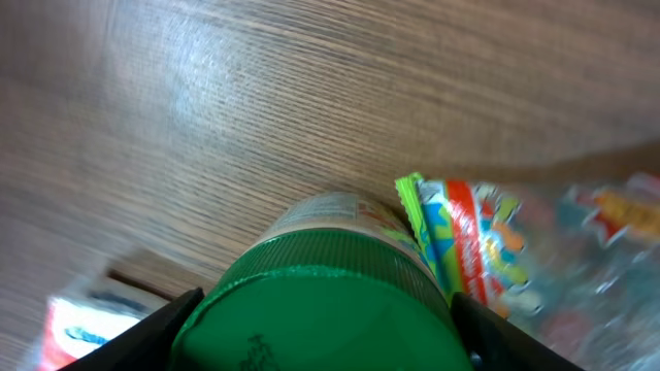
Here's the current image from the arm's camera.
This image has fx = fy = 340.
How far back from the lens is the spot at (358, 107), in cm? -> Close to 14.0 cm.
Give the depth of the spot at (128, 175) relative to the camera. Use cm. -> 15.6 cm, roughly.
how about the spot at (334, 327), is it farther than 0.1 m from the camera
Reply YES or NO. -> NO.
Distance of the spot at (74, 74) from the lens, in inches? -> It's roughly 6.0 in from the lens.
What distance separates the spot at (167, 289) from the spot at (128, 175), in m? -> Best guess: 0.057 m.
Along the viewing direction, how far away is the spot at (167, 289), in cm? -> It's roughly 16.1 cm from the lens.
